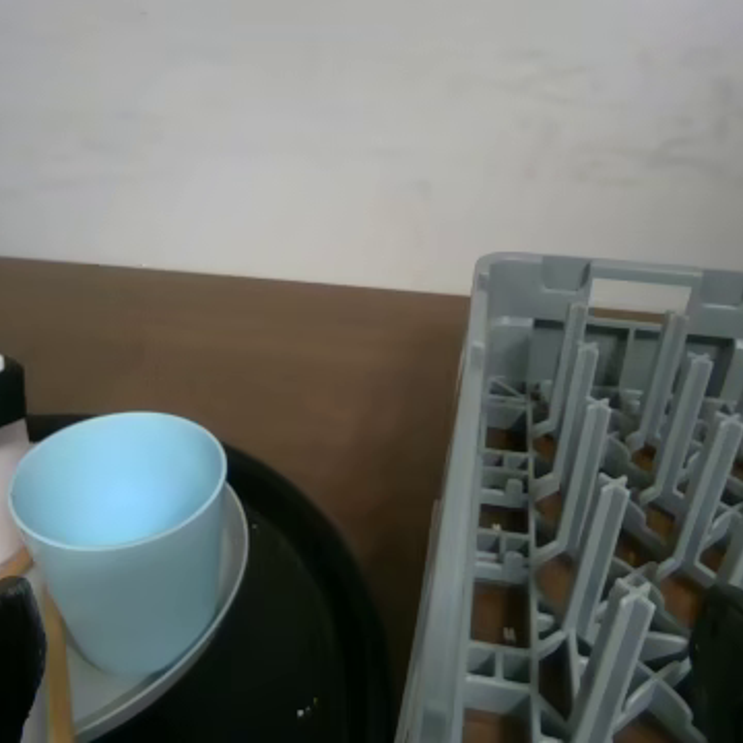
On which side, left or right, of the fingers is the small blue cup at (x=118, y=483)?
Left
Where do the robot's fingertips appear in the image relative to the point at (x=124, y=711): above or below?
Above
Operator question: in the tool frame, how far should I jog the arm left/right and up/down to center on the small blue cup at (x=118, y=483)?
Left by 10.0 cm; down by 8.7 cm
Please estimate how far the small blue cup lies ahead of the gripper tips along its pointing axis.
About 16.0 cm
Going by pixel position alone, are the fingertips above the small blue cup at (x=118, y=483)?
No
